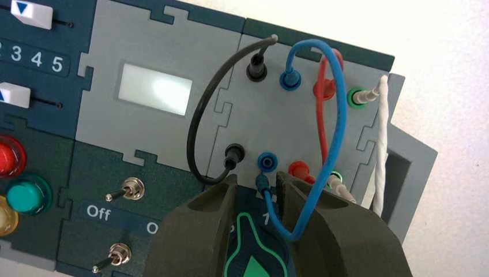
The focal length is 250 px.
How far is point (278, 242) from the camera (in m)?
0.172
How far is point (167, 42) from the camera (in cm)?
16.1
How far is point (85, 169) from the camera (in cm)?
17.7
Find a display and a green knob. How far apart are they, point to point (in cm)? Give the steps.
Display: pixel (154, 88), depth ≈ 16.6 cm
Green knob: pixel (251, 254), depth ≈ 15.6 cm
Difference in the image plane ≈ 12.7 cm
Depth difference = 16.6 - 15.6 = 1.0 cm
Straight-line distance = √(difference in the image plane² + depth difference²) = √(12.7² + 1.0²) = 12.7 cm
